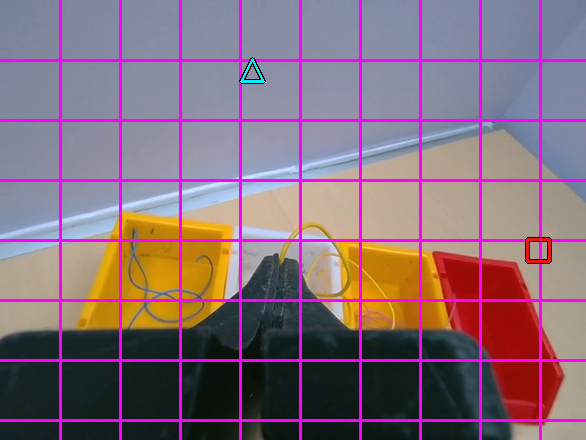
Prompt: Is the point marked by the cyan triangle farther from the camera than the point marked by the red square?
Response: no

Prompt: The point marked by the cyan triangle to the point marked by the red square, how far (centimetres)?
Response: Somewhere around 53.9 centimeters.

